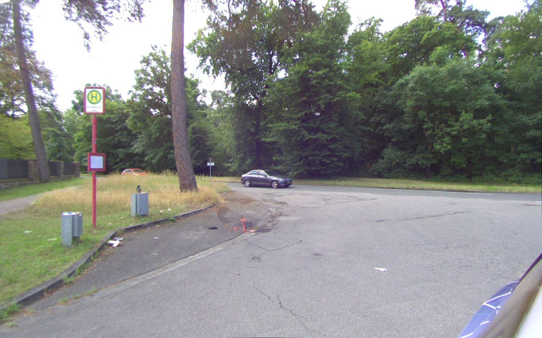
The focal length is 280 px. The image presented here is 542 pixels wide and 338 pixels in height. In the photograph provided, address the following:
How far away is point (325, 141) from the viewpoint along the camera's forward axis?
25409mm

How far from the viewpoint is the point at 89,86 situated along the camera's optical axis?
21.9 ft

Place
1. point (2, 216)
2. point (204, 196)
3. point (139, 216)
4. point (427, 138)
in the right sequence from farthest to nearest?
point (427, 138) > point (204, 196) > point (2, 216) > point (139, 216)

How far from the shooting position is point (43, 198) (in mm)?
10430

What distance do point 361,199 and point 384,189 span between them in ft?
19.3

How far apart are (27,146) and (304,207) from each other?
25238mm

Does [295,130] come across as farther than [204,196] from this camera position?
Yes

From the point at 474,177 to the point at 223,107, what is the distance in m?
27.2

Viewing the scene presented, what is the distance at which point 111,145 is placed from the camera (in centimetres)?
5141

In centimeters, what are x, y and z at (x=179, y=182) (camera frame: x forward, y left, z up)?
(1344, 419, -76)

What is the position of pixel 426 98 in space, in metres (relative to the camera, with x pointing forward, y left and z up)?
(26.54, -15.11, 6.17)

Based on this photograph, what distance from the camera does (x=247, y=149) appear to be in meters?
34.6

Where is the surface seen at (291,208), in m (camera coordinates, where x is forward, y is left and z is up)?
(11.81, -1.02, -1.75)

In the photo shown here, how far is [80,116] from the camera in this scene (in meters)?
62.9

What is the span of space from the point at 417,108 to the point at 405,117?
4.91 feet

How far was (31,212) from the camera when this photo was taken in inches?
344

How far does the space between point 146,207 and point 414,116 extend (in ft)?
87.1

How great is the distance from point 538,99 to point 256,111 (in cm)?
3080

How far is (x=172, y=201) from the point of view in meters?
11.1

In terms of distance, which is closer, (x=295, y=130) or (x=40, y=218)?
(x=40, y=218)

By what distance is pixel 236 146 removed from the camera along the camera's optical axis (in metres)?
36.3

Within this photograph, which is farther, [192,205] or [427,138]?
[427,138]

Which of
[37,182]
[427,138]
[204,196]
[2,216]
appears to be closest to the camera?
[2,216]
